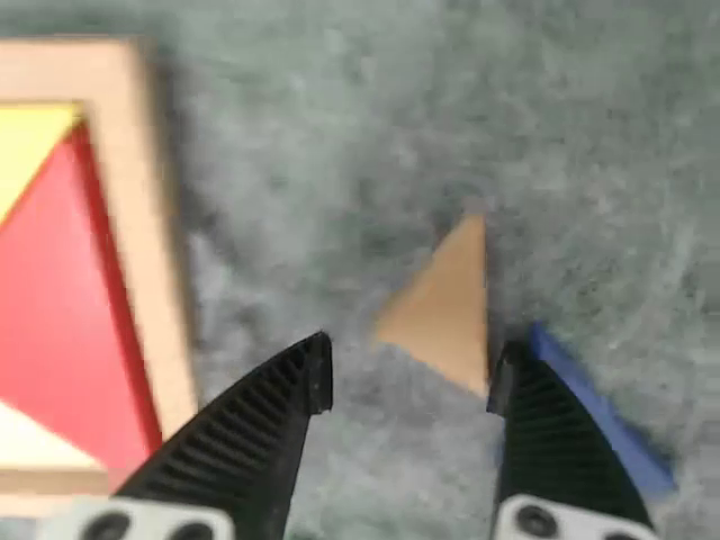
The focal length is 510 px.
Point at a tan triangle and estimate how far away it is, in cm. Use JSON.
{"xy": [435, 320], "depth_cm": 11.2}
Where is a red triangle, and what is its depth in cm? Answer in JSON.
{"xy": [71, 360], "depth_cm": 11.8}
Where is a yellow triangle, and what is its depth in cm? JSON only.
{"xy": [30, 126], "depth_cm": 9.5}
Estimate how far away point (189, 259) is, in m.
0.116
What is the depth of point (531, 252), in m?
0.114
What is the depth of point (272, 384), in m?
0.106
